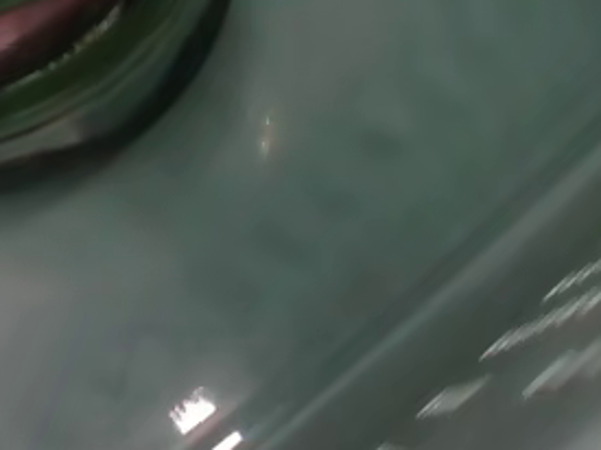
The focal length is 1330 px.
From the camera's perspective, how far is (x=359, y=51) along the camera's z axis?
19.9 centimetres

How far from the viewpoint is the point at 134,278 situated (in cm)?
19.5

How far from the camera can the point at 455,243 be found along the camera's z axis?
0.20 meters

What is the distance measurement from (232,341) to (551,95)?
2.36 inches

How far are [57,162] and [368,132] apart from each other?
4.6 centimetres

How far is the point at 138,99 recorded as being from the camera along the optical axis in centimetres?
17.1

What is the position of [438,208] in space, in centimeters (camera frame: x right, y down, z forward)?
(2.0, -0.2, 19.6)

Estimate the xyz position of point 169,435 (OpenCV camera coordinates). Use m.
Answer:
(-0.018, 0.030, 0.192)

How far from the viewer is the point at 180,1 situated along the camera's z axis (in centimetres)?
15.4

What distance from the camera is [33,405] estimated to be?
0.19 m

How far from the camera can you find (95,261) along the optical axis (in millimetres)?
195

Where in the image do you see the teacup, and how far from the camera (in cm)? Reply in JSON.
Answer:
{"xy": [7, 40], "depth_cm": 12.2}

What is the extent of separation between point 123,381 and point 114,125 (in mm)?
40

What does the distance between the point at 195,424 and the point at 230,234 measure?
2.8 centimetres

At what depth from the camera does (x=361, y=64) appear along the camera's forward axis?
0.20 meters
